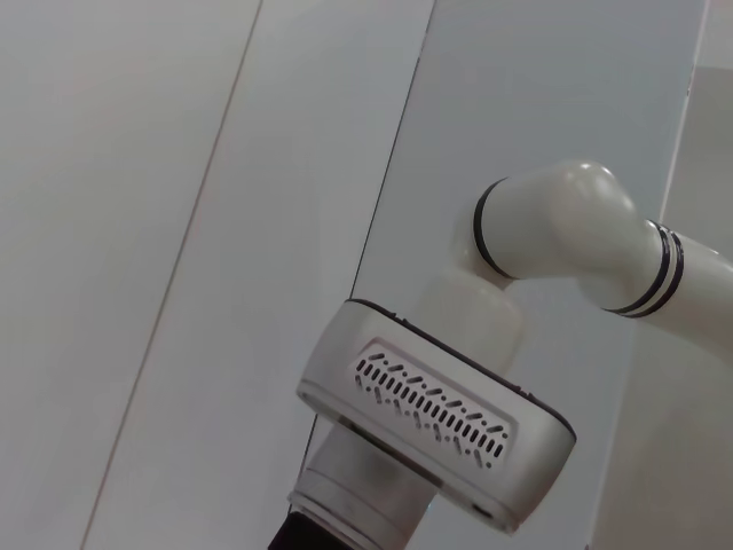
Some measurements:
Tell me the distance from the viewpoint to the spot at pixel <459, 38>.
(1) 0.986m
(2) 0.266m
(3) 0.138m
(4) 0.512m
1

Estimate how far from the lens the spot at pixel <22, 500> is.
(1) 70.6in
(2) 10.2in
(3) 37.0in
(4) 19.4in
4

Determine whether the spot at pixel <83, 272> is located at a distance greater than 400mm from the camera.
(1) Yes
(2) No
1

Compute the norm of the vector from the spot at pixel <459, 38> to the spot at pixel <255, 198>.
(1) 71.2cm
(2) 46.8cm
2

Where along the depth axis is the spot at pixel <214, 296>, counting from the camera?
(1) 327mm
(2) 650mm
2

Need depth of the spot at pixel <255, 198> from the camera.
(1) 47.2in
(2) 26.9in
2

